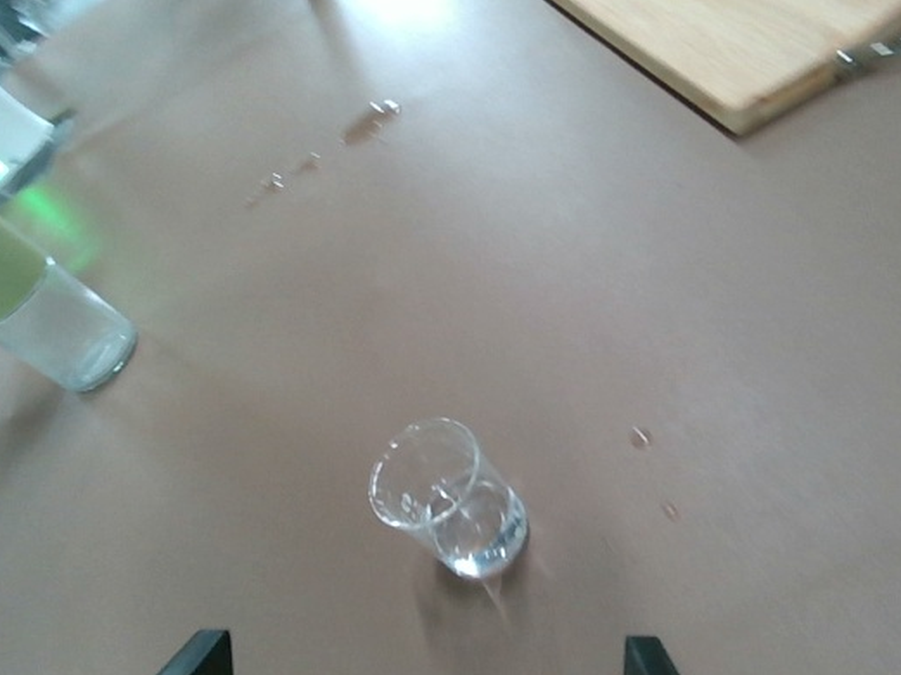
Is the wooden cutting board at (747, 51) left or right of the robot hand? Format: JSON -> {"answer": "right"}
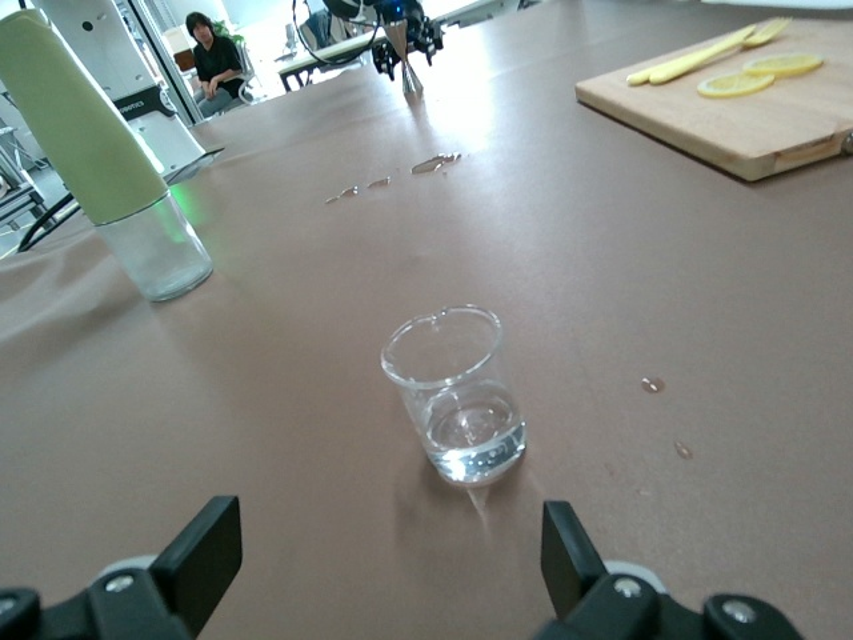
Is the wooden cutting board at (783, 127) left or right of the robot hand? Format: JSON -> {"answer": "right"}
